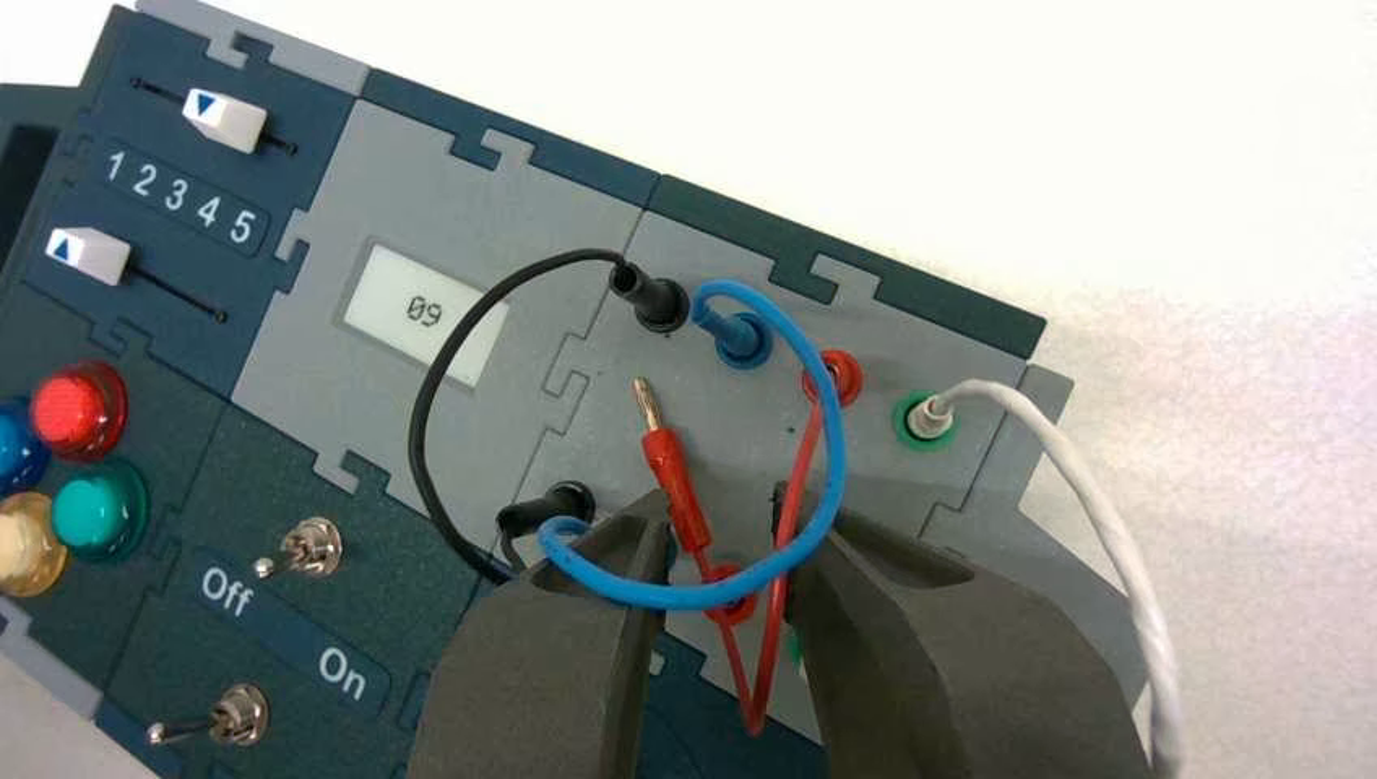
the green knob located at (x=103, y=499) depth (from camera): 20.5 centimeters
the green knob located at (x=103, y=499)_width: 2.7 centimeters
